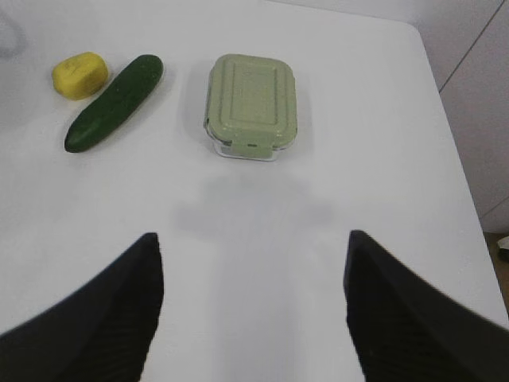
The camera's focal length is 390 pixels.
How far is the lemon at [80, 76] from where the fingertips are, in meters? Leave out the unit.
0.434
